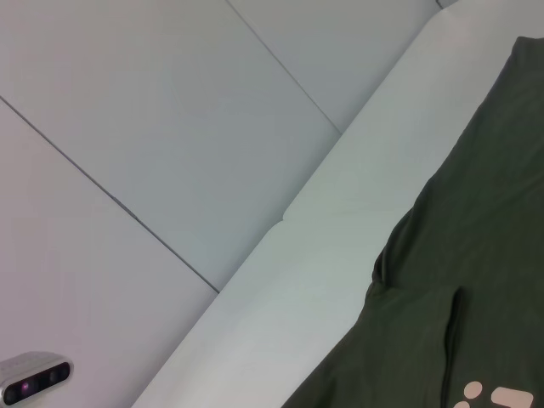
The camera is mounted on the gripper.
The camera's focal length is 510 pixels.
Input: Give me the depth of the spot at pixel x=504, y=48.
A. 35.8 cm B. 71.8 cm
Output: B. 71.8 cm
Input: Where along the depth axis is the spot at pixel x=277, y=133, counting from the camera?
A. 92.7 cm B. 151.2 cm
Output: A. 92.7 cm
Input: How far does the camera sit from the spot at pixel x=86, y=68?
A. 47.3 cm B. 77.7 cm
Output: B. 77.7 cm
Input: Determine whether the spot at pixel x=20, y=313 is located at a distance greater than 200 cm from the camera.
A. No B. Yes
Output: A. No
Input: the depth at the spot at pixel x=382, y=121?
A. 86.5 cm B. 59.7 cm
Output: A. 86.5 cm
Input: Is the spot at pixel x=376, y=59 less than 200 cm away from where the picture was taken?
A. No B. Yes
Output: B. Yes
